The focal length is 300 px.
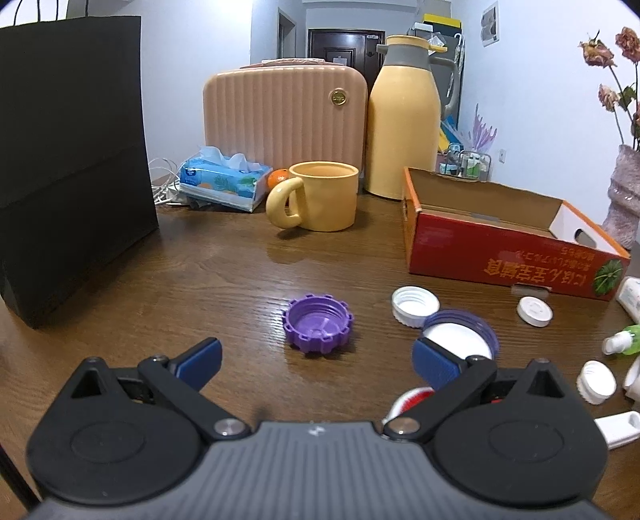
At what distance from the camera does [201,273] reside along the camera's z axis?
31.3 centimetres

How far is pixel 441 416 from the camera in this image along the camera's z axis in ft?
0.205

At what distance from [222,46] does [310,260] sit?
2.855m

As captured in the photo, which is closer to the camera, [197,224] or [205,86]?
[197,224]

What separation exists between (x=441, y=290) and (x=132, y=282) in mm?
340

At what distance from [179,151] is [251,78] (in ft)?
9.136

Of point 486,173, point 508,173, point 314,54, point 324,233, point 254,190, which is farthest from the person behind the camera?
point 314,54

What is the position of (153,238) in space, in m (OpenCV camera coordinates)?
(-0.240, -0.042, 0.387)

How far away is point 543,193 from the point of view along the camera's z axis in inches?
45.08

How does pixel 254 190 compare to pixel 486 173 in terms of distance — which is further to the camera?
pixel 486 173

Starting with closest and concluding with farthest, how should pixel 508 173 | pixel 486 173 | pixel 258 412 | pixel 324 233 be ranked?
pixel 258 412
pixel 324 233
pixel 508 173
pixel 486 173

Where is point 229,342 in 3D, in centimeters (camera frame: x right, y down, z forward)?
(-7.2, 6.1, 22.9)

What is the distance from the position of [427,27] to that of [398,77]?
111.00 inches

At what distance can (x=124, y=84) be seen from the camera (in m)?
0.271

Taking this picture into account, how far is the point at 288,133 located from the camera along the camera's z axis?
497 mm

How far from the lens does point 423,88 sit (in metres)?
0.436

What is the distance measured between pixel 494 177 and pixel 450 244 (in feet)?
6.243

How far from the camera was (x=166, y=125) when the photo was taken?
2593 millimetres

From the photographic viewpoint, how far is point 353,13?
333.2 centimetres

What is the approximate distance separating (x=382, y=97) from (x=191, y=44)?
2837mm

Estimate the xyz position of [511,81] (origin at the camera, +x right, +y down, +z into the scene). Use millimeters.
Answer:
(1245, -1197, 1351)

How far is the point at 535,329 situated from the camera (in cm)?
23.8

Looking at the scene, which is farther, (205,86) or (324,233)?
(205,86)
